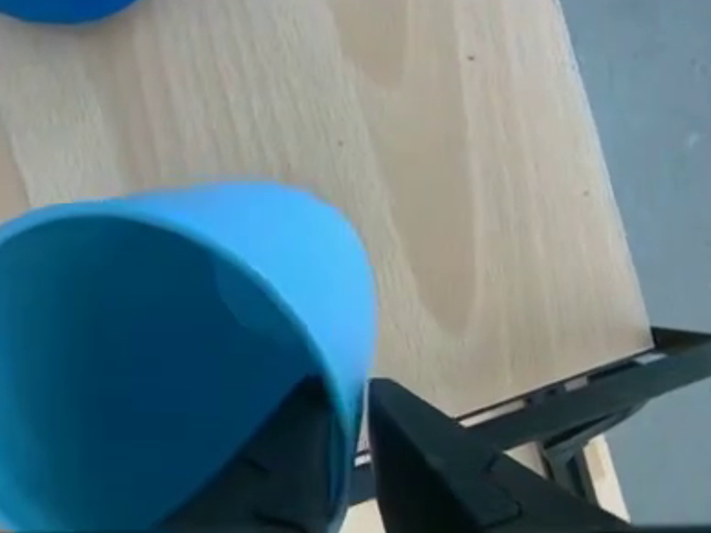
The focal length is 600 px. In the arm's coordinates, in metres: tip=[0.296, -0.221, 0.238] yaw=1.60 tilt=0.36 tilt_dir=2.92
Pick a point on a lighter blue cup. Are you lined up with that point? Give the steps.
Lighter blue cup: pixel (143, 312)
Spot straight below the gripper: (309, 349)
Offset right in the image: about -0.046 m
Offset up in the image: about 0.015 m
Image right, in the arm's axes = (cos(yaw), sin(yaw)) = (cos(1.60), sin(1.60)) = (-0.029, 1.000)
Image up, in the arm's axes = (-sin(yaw), cos(yaw)) = (-1.000, -0.029)
Move = offset right * image right + offset up * image up = -0.046 * (-0.029, 1.000) + 0.015 * (-1.000, -0.029) = (-0.014, -0.046) m
Target = tip + move = (0.296, -0.221) + (-0.014, -0.046) = (0.282, -0.267) m
Length of the move = sqrt((-0.014)^2 + (-0.046)^2) = 0.048 m
Lined up (within 0.02 m)? 0.048 >= 0.02, so no
